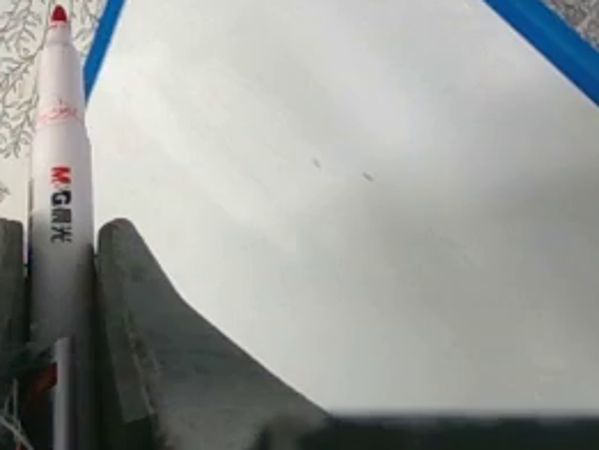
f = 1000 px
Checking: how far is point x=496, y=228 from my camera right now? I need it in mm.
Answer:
213 millimeters
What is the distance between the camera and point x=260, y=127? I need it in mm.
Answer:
245 millimeters
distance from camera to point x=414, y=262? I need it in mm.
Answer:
236 millimeters
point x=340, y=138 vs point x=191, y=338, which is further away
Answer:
point x=340, y=138
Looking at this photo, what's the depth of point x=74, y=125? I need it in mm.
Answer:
157 millimeters
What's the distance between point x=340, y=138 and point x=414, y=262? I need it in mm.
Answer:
33 millimeters
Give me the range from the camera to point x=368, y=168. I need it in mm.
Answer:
227 millimeters
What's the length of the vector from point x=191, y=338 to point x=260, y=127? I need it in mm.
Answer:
150 millimeters
